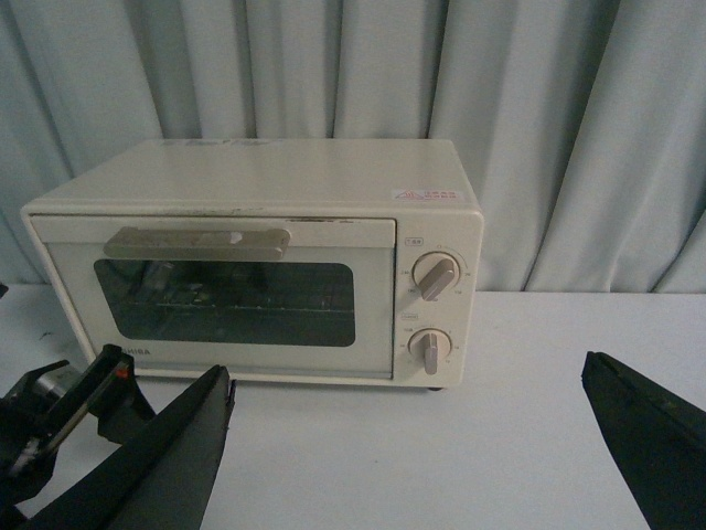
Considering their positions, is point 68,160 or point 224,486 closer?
point 224,486

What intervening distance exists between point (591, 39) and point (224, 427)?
0.506 metres

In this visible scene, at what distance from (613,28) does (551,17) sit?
0.058 metres

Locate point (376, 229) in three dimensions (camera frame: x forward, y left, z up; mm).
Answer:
(323, -17, 30)

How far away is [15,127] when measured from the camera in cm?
49.7

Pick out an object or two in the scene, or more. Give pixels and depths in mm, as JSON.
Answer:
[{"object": "beige bar handle", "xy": [199, 241], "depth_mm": 316}, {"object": "grey pleated curtain", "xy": [530, 133], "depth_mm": 478}]

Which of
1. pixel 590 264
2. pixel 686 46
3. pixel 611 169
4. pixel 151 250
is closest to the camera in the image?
pixel 151 250

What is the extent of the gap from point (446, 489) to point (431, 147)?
0.322 m

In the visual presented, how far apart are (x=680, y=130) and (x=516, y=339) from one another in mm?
280

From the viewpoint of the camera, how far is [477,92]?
0.448 meters

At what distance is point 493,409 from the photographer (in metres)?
0.425

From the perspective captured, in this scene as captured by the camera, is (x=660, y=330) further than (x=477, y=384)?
Yes

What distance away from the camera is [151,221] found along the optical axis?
33.2cm

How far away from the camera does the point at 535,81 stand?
0.448 m

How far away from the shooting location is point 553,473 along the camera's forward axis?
366 mm

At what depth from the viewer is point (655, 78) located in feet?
1.397

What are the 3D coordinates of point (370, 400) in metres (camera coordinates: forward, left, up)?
(0.436, -0.016, -0.129)

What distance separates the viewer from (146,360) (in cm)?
42.5
